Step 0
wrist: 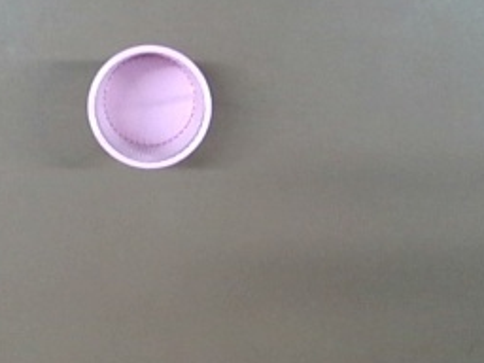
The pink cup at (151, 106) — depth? 24.4in
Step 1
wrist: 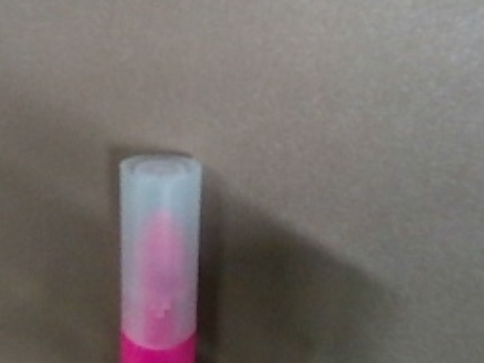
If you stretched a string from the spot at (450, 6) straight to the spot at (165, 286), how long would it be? 2.9in
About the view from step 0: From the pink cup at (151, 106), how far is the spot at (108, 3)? 3.7in
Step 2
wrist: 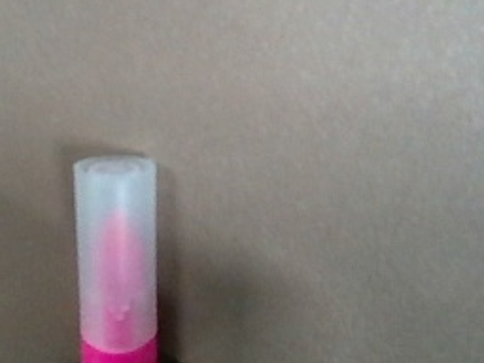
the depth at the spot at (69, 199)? 5.6in
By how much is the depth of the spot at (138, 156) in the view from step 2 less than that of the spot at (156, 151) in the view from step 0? 17.5in
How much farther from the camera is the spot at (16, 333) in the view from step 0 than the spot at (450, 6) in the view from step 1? 20.0in
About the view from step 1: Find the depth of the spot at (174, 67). 5.4in
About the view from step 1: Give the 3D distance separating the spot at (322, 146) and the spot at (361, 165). 0.3in
